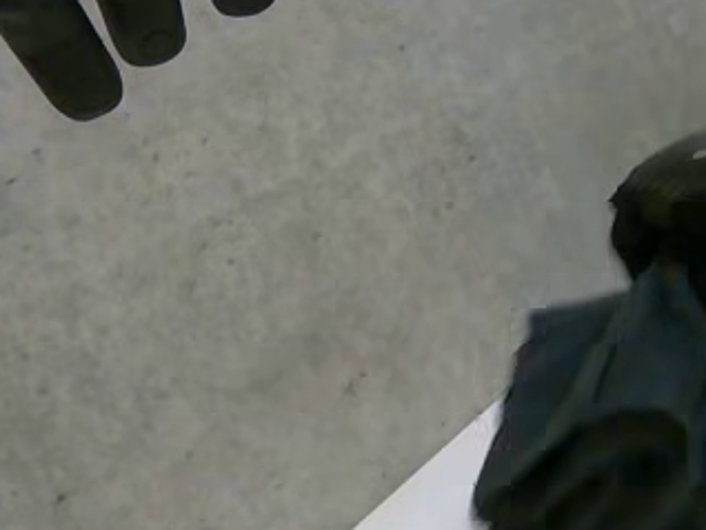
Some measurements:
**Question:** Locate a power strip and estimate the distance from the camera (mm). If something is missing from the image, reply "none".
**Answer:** none

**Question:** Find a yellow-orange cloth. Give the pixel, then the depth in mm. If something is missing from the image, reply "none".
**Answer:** none

**Question:** cloth visible?
**Answer:** Yes.

